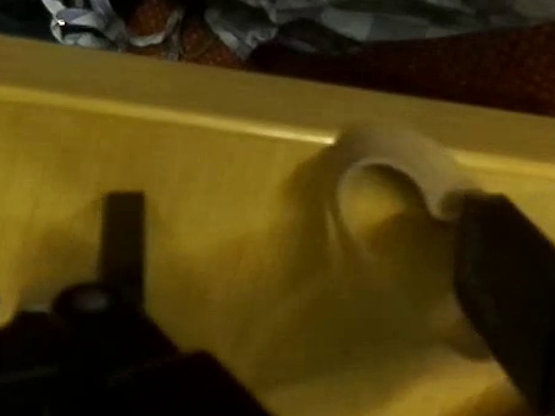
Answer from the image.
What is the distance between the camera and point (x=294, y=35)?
In this image, the depth of point (x=294, y=35) is roughly 0.310 m.
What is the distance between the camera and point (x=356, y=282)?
In this image, the depth of point (x=356, y=282) is roughly 0.178 m.
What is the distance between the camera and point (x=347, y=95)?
In this image, the depth of point (x=347, y=95) is roughly 0.180 m.
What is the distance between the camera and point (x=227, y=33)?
In this image, the depth of point (x=227, y=33) is roughly 0.352 m.
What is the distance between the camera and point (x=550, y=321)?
In this image, the depth of point (x=550, y=321) is roughly 0.130 m.
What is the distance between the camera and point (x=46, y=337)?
In this image, the depth of point (x=46, y=337) is roughly 0.117 m.
